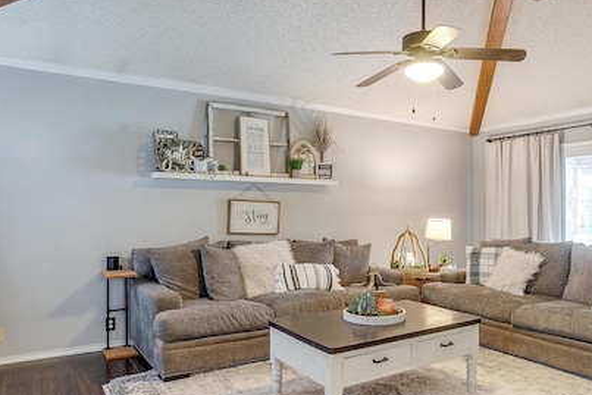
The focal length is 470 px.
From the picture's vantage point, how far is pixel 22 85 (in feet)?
13.9

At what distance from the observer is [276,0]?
12.6 ft

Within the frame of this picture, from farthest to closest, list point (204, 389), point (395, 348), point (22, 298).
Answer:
point (22, 298)
point (204, 389)
point (395, 348)

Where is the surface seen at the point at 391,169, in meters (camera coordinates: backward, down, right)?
(-6.05, -0.36, 1.27)

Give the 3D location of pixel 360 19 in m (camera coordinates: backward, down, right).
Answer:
(-4.15, -1.55, 0.58)

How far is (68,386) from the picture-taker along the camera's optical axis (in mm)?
3442

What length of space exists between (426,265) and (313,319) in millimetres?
2739

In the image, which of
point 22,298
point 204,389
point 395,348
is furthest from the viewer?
point 22,298

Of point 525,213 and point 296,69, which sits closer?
point 296,69

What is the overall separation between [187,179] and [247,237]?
0.86 m

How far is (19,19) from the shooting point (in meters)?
3.75

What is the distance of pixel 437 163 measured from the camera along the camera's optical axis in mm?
6444

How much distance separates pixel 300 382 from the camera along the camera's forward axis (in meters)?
3.29

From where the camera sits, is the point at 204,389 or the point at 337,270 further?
the point at 337,270

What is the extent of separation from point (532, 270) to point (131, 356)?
12.1ft

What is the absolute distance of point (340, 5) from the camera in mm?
3956

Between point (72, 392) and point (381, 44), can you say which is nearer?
point (72, 392)

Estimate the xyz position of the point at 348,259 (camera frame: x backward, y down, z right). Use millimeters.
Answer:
(-5001, 676, 588)

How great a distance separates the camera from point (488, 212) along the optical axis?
638cm

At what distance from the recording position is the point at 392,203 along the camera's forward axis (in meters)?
6.05

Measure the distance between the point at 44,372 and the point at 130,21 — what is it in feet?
9.24

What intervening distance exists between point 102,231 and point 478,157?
5.07m

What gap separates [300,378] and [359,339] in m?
1.01
